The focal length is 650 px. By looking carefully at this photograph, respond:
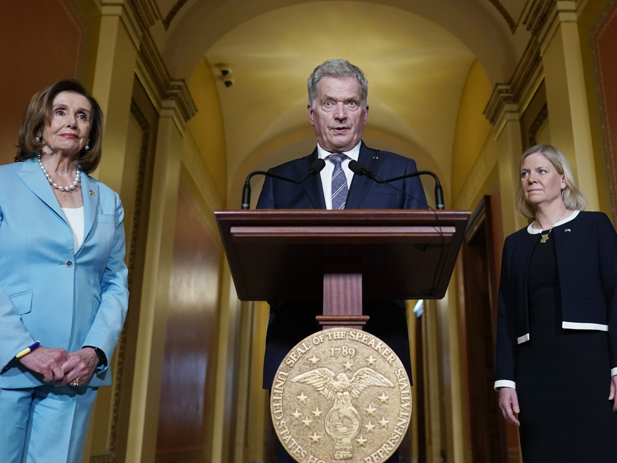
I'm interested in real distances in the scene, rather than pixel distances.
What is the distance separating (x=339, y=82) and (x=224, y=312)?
7226mm

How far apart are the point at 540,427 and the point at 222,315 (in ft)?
22.8

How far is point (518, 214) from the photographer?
17.6 feet

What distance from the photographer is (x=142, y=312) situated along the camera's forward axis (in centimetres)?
528

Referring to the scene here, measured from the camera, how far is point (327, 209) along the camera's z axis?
1464 mm

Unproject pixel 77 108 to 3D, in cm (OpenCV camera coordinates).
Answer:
(-70, -37, 193)

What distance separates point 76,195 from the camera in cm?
187

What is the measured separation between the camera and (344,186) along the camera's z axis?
1689 mm

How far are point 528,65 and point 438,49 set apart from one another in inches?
105

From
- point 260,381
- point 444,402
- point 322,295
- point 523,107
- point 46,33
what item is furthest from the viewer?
point 260,381

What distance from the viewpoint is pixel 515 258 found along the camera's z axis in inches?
94.3

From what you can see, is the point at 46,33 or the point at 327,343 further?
the point at 46,33

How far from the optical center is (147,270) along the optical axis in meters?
5.41

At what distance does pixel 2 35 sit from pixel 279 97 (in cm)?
606

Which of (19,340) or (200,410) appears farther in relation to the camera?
(200,410)

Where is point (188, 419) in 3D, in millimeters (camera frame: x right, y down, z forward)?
(-1302, 2044, 7003)

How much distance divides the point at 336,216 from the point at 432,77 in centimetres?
755

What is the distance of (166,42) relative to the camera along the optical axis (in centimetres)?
570

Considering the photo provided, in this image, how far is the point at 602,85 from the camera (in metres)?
4.02

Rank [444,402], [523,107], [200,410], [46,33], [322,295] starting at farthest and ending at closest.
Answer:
[444,402], [200,410], [523,107], [46,33], [322,295]

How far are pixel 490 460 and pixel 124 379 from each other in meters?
4.40

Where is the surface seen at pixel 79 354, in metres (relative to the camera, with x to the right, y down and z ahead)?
(-0.58, 0.31, 1.62)

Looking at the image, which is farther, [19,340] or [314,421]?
[19,340]
